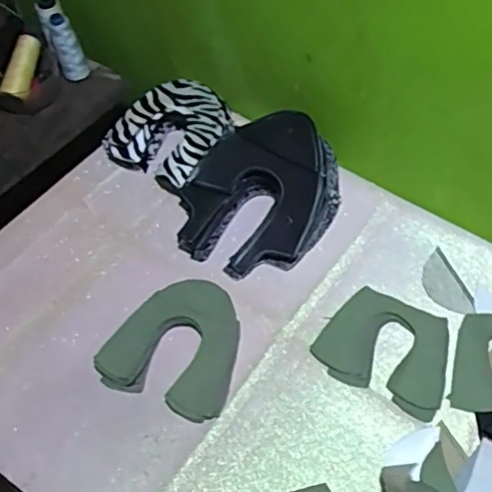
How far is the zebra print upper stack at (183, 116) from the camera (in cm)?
89.5
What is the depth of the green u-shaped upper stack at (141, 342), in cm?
73.5
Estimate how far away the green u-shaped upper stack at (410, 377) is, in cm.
73.1
